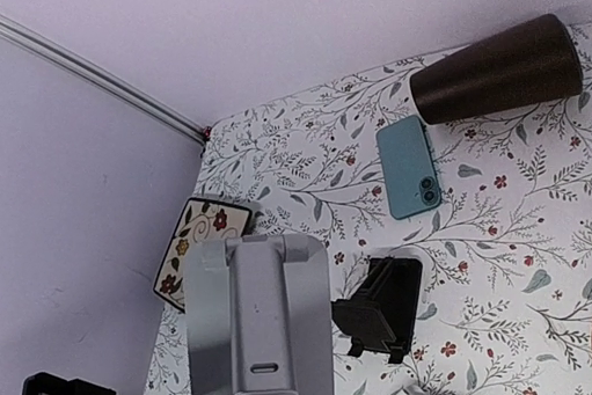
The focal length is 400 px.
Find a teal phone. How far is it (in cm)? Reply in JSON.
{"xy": [413, 185], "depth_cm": 46.5}
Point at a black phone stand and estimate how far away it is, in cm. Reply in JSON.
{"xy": [375, 316], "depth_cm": 36.4}
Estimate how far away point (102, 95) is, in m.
0.768
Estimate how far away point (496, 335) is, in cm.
34.4
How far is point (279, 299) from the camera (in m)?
0.142
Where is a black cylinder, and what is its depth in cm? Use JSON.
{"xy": [528, 64], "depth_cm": 31.2}
